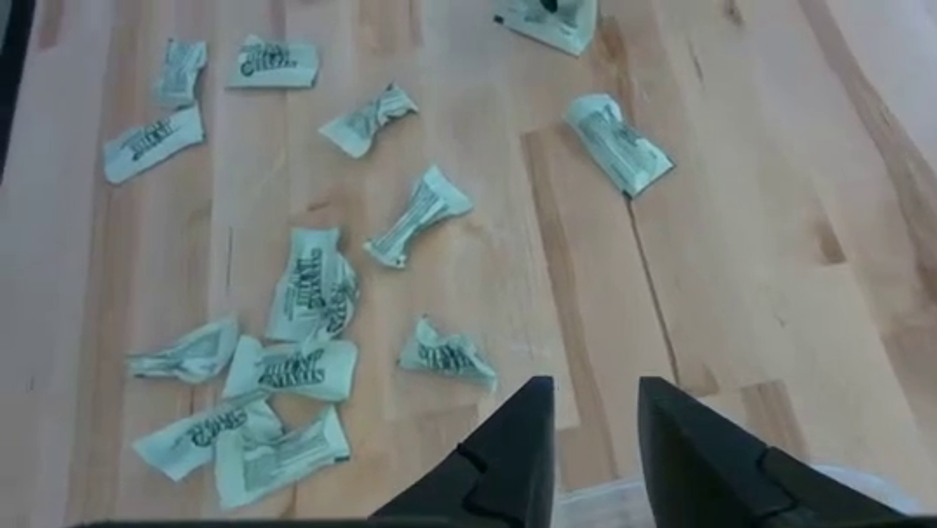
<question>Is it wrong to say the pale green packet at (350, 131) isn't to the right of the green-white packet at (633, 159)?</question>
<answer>No.</answer>
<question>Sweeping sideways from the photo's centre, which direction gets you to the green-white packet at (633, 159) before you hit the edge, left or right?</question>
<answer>Right.</answer>
